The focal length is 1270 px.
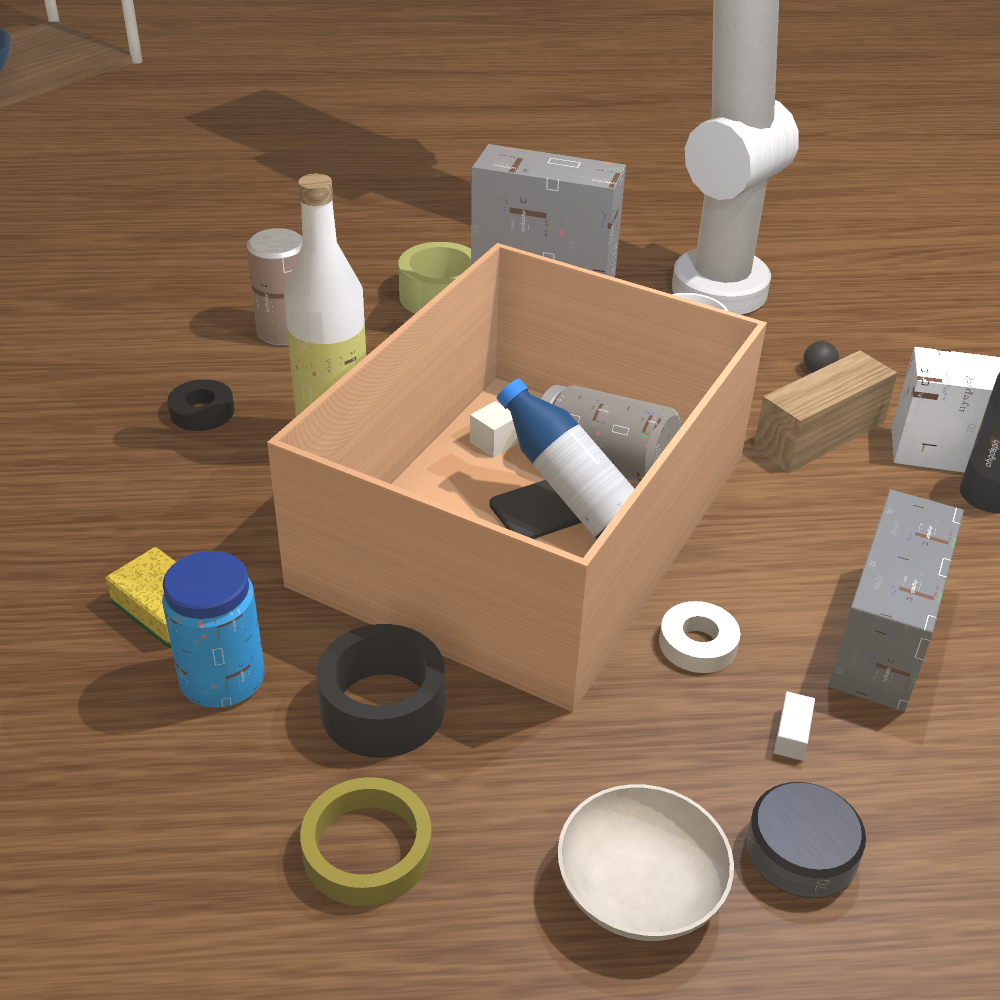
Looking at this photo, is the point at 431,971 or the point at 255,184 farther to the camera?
the point at 255,184

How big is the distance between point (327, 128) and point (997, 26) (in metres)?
1.295

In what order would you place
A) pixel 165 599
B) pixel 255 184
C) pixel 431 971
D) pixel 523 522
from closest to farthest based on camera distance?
pixel 431 971, pixel 165 599, pixel 523 522, pixel 255 184

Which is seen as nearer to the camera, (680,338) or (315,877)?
(315,877)

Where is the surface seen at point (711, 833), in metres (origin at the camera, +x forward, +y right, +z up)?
(0.952, 0.159, -0.250)

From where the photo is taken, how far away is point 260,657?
1068 millimetres

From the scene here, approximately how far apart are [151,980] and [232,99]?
150.5 cm

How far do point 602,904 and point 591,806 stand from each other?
0.073 m

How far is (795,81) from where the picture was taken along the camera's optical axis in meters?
2.130

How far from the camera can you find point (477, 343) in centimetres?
136.5

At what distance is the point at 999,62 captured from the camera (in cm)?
221.8

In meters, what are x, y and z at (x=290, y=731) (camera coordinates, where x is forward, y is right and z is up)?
(1.050, -0.173, -0.192)

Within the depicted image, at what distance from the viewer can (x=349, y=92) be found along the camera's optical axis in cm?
204.8

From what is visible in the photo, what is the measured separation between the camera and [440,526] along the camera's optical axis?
102.1 cm

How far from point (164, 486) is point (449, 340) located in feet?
1.068

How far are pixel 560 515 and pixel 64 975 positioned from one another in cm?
60.5

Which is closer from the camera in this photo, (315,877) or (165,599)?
(315,877)

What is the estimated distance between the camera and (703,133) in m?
1.443

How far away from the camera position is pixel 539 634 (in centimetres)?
103.7

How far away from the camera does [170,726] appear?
105.1cm

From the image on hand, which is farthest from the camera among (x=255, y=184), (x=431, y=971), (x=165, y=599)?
(x=255, y=184)

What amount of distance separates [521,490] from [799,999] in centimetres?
56.5

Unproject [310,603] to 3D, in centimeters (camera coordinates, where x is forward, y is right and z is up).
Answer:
(116.4, -17.4, -9.5)
